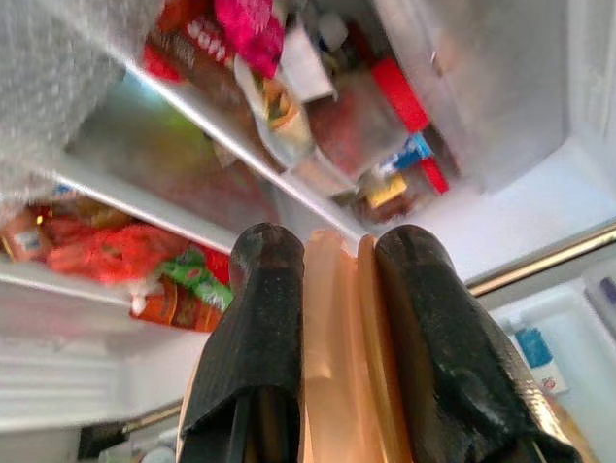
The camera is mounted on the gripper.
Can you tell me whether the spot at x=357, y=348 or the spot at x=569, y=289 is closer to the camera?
The spot at x=357, y=348.
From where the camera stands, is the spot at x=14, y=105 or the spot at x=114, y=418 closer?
The spot at x=14, y=105.
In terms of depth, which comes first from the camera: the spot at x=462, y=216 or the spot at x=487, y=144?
The spot at x=487, y=144.
